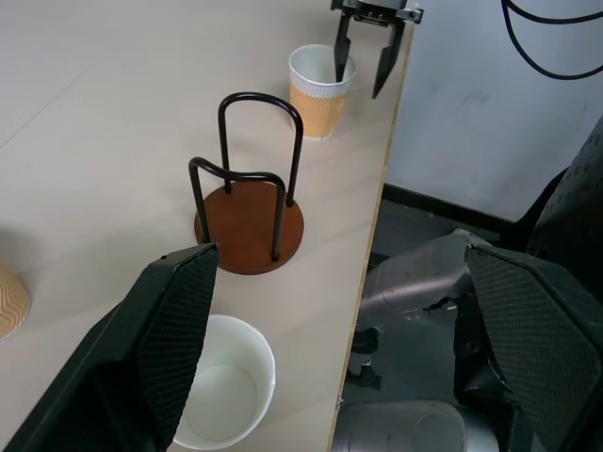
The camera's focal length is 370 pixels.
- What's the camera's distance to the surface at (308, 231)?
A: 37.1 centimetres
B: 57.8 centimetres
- A
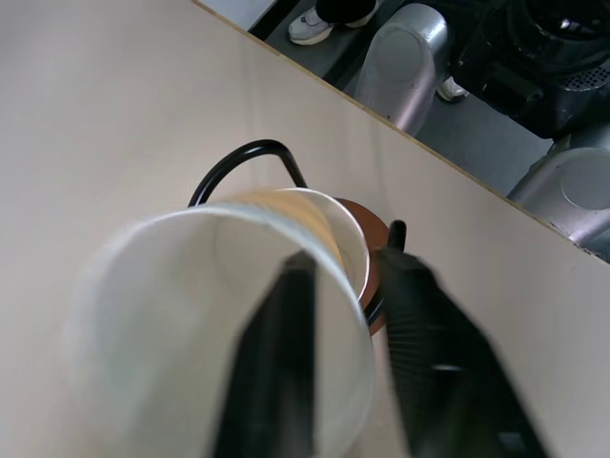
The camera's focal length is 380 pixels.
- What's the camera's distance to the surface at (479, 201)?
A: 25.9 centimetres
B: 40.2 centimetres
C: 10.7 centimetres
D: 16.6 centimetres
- A
